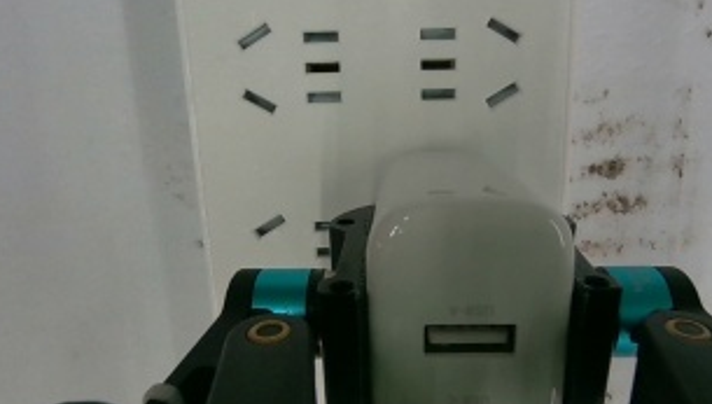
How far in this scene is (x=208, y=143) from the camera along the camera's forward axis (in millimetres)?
117

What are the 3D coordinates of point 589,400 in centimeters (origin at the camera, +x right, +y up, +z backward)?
(3.8, -3.2, -7.8)

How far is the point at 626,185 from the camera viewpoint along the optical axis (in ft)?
0.47

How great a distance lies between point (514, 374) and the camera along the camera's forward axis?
3.00 inches

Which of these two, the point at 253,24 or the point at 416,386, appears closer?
the point at 416,386

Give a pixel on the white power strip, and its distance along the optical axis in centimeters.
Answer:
(377, 115), 11.4 centimeters

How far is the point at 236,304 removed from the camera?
8.4 cm

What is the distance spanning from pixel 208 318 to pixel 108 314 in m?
0.03

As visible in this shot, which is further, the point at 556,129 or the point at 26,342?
the point at 26,342

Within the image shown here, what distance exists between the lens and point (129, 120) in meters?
0.15

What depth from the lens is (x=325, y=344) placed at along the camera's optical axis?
0.08 metres

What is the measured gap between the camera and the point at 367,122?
114 mm

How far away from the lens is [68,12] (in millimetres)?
141

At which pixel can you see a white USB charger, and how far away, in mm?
(465, 325), 75 mm

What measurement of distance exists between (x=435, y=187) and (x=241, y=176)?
0.06m

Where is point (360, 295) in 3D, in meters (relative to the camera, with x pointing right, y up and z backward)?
(0.001, -0.014, -0.077)

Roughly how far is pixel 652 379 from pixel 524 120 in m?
0.06

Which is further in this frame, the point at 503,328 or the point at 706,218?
the point at 706,218

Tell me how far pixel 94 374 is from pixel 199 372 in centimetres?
11.2
